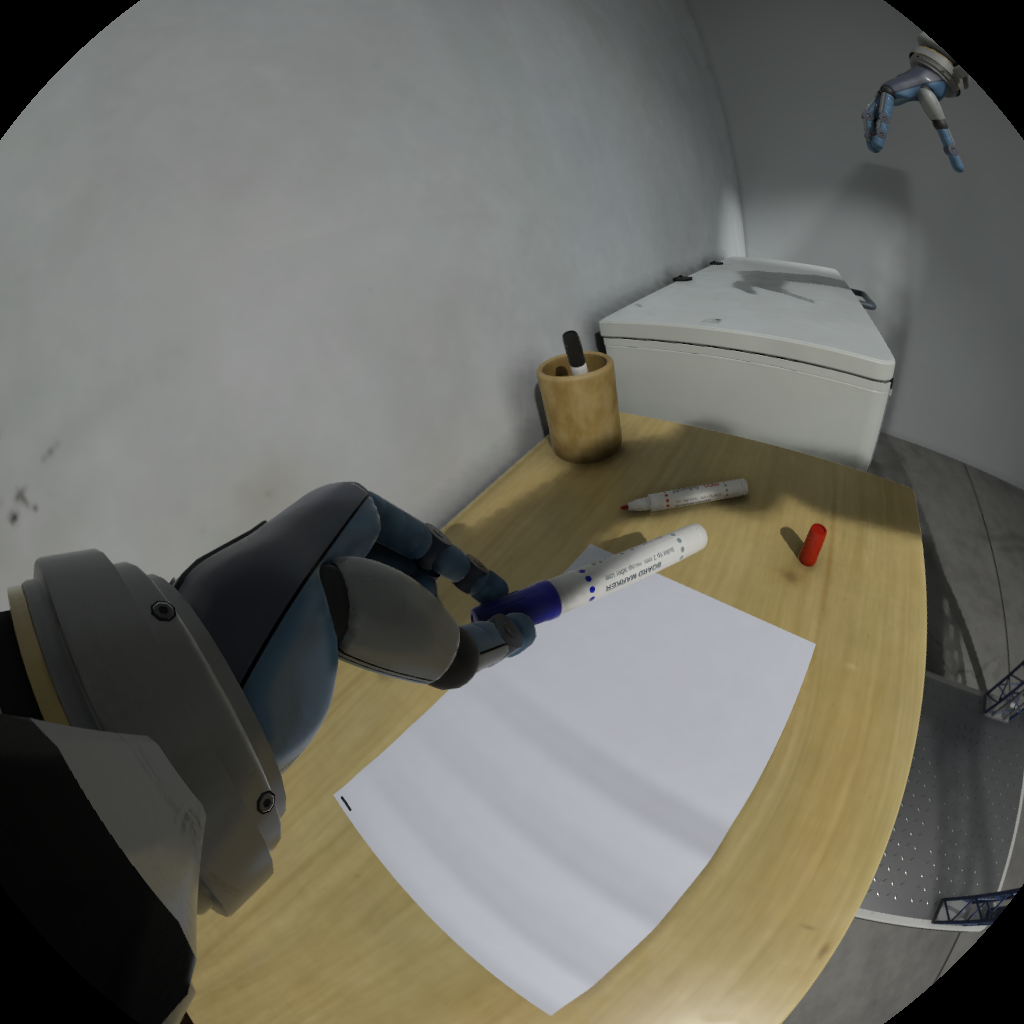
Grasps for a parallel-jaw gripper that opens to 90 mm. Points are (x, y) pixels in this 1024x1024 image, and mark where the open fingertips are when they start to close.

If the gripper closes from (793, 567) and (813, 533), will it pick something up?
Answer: Yes

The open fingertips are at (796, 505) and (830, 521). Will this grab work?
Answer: No

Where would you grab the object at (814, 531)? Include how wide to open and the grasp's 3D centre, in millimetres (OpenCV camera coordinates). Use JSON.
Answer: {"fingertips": [[791, 545], [827, 563]], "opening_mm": 37, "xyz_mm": [246, 35, 247]}

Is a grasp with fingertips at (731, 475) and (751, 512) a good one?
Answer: No

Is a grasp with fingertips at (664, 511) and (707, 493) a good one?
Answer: No

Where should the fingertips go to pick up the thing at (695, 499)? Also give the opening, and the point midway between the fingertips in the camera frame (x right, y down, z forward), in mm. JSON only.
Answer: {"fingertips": [[682, 485], [690, 520]], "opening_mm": 51, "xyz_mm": [166, -9, 337]}

